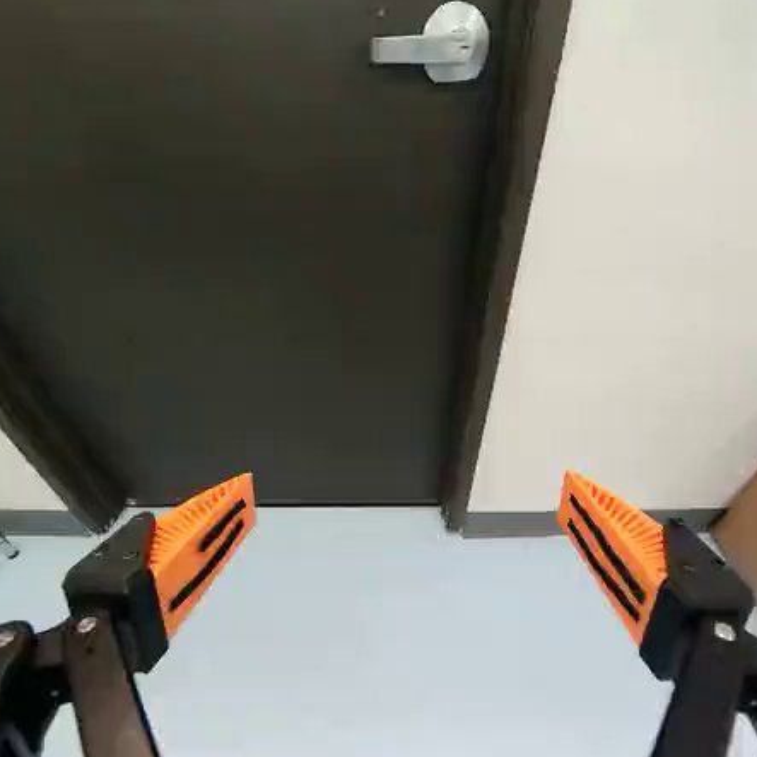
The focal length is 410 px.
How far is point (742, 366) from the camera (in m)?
0.746
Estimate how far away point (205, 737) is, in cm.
74.4
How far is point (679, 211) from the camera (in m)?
0.584
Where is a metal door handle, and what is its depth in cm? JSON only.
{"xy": [453, 45], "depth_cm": 49.0}
